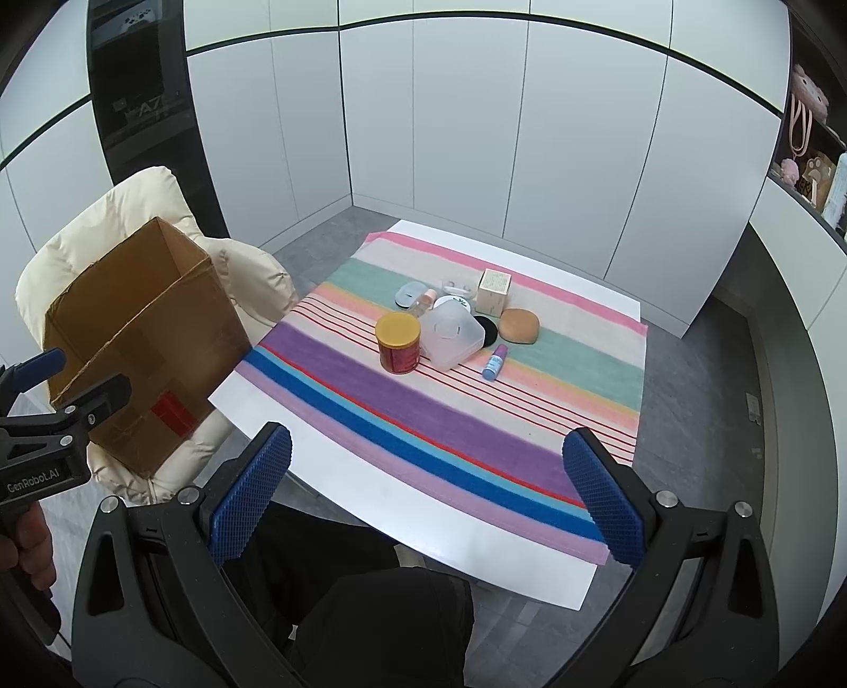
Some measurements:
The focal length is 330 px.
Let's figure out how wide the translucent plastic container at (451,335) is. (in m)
about 0.082 m

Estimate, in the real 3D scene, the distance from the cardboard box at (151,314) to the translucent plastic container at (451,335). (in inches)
about 15.0 in

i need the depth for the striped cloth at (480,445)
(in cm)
about 35.9 cm

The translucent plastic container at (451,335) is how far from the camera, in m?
about 0.428 m

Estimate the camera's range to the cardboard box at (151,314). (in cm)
about 27.6 cm

